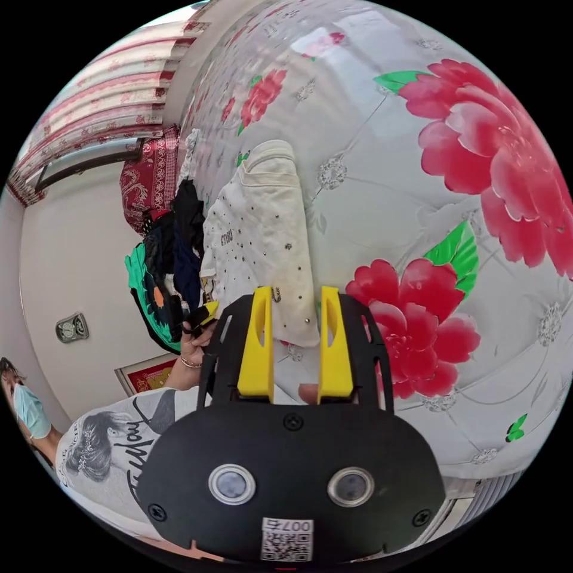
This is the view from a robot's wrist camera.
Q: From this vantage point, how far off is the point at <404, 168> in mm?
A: ~95 millimetres.
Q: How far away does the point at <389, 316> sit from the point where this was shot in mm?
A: ~140 millimetres.
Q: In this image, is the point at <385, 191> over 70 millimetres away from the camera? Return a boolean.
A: True
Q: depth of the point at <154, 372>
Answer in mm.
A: ~1795 millimetres.
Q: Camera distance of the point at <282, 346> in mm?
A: ~285 millimetres.
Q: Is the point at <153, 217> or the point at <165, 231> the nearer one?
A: The point at <165, 231>.
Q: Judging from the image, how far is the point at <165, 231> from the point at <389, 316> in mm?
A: ~1131 millimetres.
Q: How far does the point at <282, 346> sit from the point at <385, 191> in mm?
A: ~266 millimetres.
